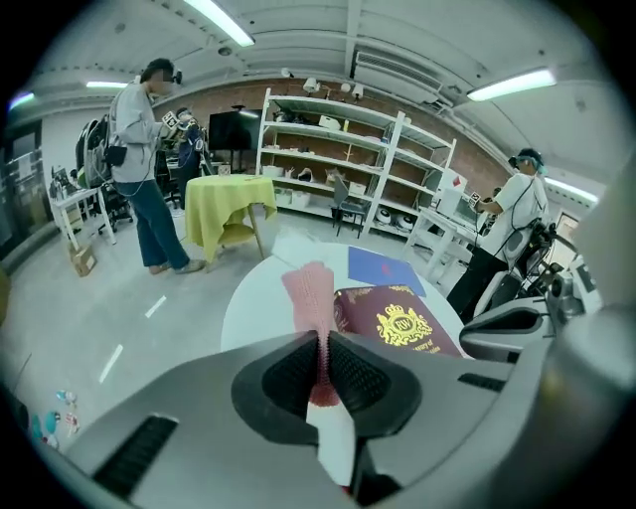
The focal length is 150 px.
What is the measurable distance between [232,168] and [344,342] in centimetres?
345.3

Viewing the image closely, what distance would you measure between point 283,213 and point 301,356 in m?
2.659

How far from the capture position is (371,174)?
7.979 feet

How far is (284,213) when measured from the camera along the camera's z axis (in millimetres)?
2538

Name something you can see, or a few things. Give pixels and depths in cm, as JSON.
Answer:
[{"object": "book", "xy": [397, 324], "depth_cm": 19.0}, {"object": "cloth", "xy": [308, 288], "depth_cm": 11.4}, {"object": "yellow-draped table", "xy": [229, 204], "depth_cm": 76.7}]

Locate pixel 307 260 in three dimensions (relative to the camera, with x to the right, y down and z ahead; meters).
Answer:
(-0.028, 0.009, 0.330)

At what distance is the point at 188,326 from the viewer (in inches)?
29.40

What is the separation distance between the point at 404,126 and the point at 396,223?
5.188 ft

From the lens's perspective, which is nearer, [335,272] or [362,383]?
[362,383]

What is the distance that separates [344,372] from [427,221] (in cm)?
279.4

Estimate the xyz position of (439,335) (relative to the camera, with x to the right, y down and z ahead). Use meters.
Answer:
(0.183, 0.121, 0.179)

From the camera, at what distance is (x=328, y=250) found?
411mm

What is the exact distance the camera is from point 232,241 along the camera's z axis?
1075 mm

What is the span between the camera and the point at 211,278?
3.625 ft

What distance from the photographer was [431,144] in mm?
1845

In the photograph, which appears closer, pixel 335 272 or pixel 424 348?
pixel 424 348

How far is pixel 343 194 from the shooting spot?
6.084ft

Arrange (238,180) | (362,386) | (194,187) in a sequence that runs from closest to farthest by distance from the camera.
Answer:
(362,386), (194,187), (238,180)
